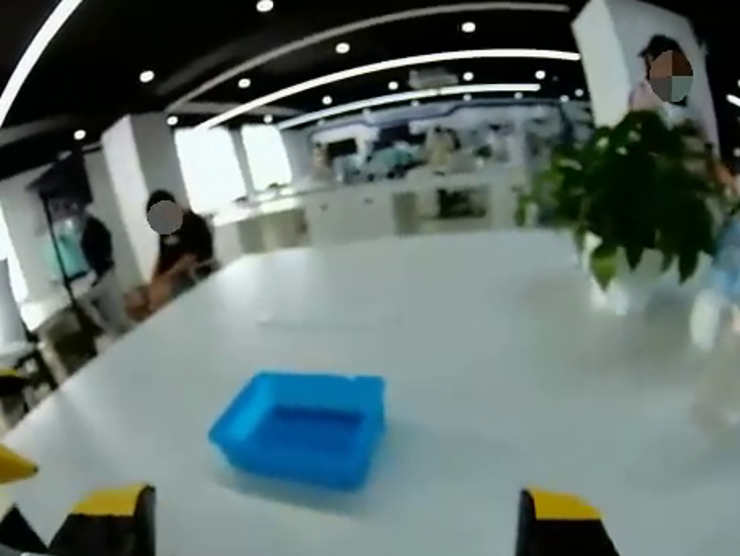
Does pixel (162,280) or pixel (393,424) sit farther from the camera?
Pixel (162,280).

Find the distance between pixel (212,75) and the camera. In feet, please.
9.7 feet.

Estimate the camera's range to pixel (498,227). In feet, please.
8.4 feet.

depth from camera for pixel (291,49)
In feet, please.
9.9 feet.

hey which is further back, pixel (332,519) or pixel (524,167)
Pixel (524,167).

